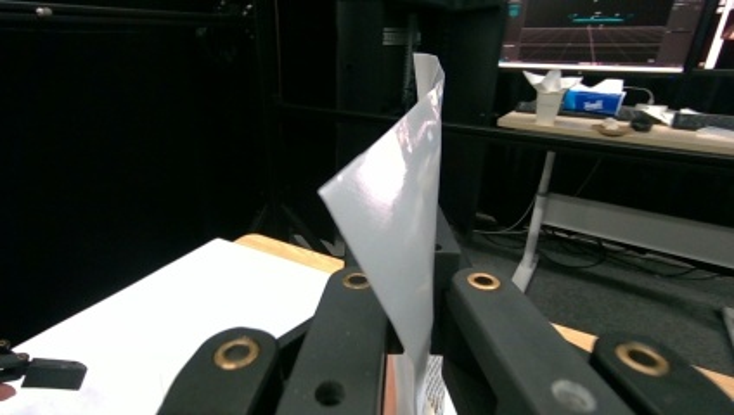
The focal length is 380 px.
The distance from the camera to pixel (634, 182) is 1.58 m.
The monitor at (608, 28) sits 1.32 m from the camera.
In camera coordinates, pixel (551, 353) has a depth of 0.05 m.
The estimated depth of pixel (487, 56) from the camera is 1.45 m.
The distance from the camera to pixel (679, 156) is 0.85 m.
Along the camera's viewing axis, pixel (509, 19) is 1.45 m out.
